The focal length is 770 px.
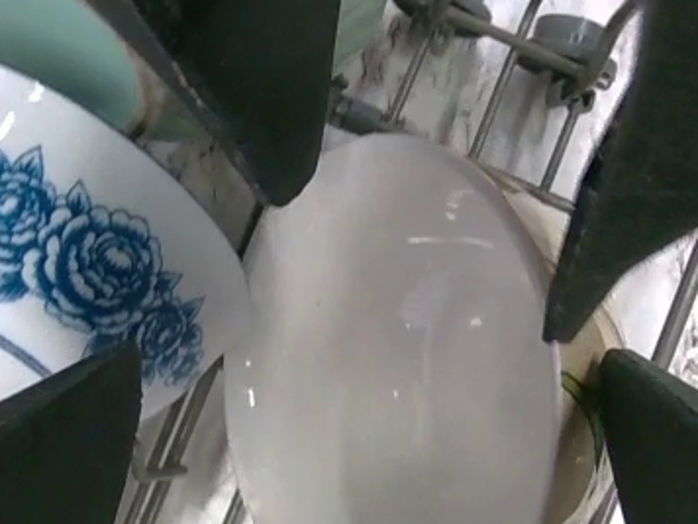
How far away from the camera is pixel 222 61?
10.3 centimetres

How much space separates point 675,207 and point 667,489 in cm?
6.0

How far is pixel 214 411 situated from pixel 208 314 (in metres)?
0.108

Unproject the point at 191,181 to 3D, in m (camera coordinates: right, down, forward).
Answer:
(-0.055, -0.028, 0.274)

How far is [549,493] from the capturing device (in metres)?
0.140

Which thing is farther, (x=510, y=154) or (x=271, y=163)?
(x=510, y=154)

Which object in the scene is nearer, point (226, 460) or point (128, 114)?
point (128, 114)

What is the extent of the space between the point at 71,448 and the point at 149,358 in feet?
0.159

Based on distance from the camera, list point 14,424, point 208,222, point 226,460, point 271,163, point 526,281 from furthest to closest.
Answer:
point 226,460 → point 208,222 → point 526,281 → point 271,163 → point 14,424

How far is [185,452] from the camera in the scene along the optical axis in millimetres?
278

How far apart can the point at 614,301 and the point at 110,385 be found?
0.201m

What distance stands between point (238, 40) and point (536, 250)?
0.073 meters

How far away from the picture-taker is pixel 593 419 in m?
0.146

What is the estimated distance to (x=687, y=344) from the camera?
279 mm

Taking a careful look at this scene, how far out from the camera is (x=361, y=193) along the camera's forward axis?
0.180 meters

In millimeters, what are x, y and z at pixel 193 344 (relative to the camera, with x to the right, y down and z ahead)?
(-35, 19, 178)

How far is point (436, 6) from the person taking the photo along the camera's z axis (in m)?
0.271

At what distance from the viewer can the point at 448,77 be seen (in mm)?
283

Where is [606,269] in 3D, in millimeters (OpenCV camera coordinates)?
(31, 1, 89)

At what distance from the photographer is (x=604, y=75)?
0.909ft

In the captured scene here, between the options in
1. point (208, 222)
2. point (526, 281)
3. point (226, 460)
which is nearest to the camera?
point (526, 281)

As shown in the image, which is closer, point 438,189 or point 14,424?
point 14,424

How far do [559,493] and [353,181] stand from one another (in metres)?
0.083
